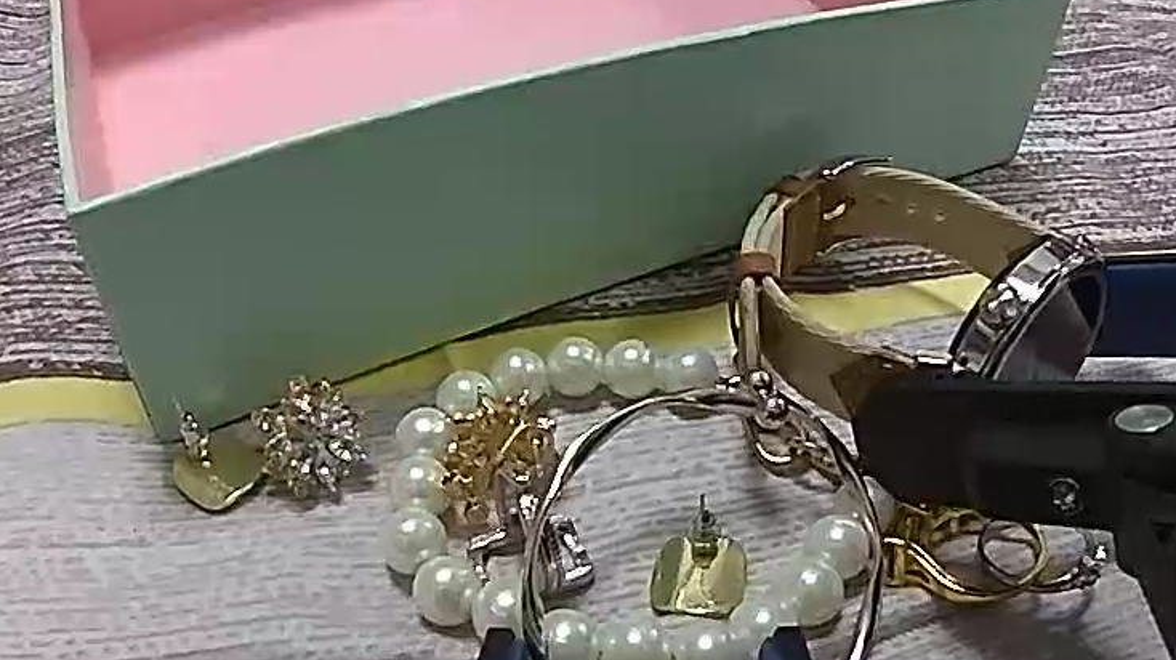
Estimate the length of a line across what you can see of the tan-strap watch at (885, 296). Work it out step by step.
Real size ≈ 5.8 cm
Endpoints: (739, 256), (1086, 352)
Apparent size = sqrt((1086 - 739)^2 + (352 - 256)^2) = 360 px
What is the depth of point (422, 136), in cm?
13.5
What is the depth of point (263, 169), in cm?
12.5
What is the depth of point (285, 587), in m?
0.133
